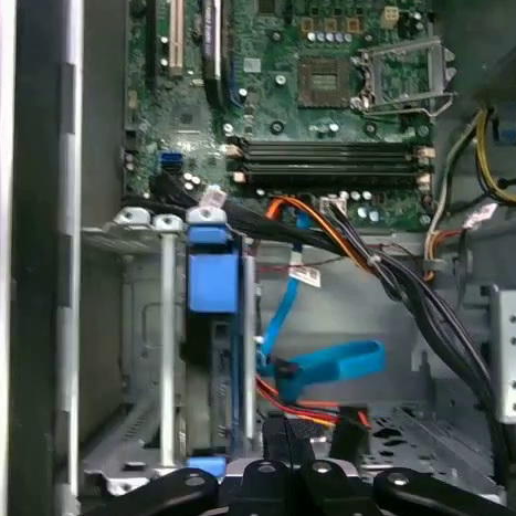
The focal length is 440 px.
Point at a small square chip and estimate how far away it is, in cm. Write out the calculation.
Pixel: (325, 83)
Endpoints: (298, 82), (349, 82)
Apparent size = 349 - 298 = 51 px
Physical size ≈ 4.1 cm
Distance = focal length × physical size / apparent size = 440 × 4.1 / 51 = 35.4 cm
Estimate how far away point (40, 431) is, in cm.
18.0
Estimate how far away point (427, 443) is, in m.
0.280
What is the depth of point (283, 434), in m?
0.151
